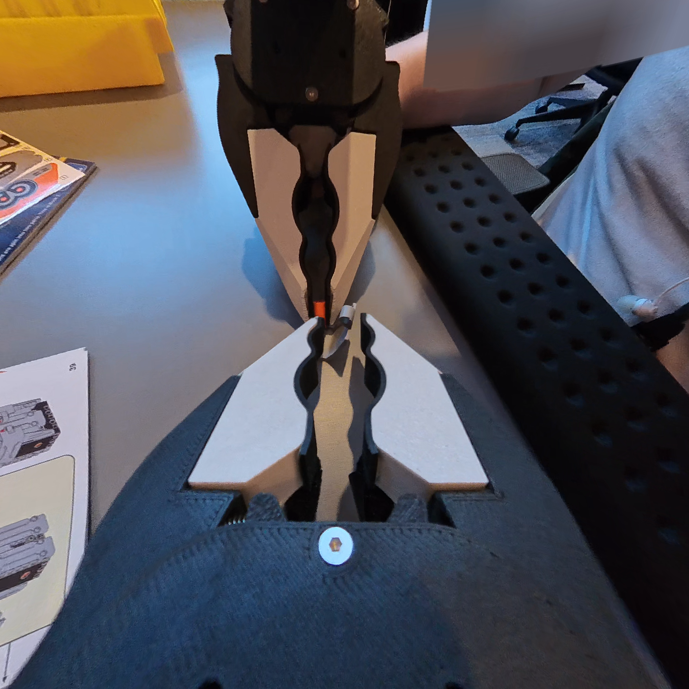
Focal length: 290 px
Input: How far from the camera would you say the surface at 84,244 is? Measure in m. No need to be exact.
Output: 0.20
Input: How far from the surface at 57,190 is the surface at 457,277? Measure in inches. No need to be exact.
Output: 12
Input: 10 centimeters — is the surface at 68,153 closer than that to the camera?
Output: no
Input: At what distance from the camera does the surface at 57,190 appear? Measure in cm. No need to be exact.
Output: 22
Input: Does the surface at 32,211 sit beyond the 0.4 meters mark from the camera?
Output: no
